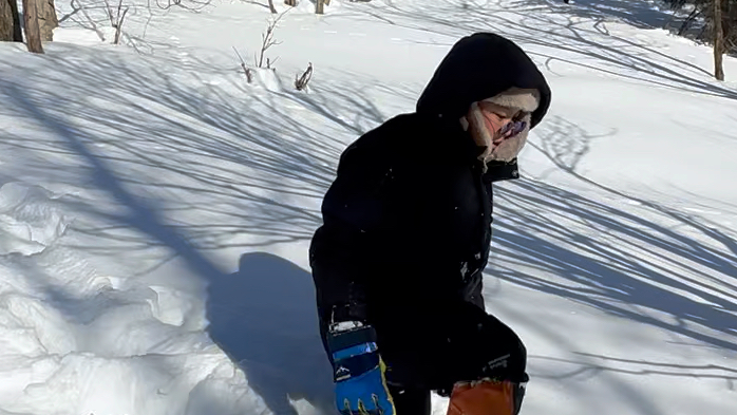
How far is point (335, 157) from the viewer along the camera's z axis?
6.70 m

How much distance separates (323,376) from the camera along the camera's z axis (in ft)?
8.17

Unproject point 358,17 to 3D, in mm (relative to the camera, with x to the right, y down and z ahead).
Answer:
(-207, -3984, 17652)

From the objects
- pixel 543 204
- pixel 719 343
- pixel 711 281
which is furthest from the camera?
pixel 543 204

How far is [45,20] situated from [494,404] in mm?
9813

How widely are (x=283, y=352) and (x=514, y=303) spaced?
0.99m

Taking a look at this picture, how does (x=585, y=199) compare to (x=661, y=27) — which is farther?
(x=661, y=27)

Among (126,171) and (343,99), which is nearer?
(126,171)

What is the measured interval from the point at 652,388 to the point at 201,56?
9.62 meters

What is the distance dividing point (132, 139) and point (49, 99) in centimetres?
137

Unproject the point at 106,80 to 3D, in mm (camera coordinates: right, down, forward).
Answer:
(-2540, -1225, 8186)

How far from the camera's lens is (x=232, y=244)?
11.7ft

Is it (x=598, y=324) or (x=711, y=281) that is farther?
(x=711, y=281)

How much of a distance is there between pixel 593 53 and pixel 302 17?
5901 mm

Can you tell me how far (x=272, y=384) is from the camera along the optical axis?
7.86ft

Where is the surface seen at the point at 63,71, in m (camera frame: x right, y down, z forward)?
(-2.95, -1.32, 8.21)

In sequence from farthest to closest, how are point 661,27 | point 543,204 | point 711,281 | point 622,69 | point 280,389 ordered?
1. point 661,27
2. point 622,69
3. point 543,204
4. point 711,281
5. point 280,389

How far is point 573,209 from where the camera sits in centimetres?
598

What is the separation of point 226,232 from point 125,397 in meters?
1.49

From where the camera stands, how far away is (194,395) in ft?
7.45

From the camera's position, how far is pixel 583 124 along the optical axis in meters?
9.71

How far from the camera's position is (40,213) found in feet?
12.0

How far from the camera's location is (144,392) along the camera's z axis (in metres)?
2.28
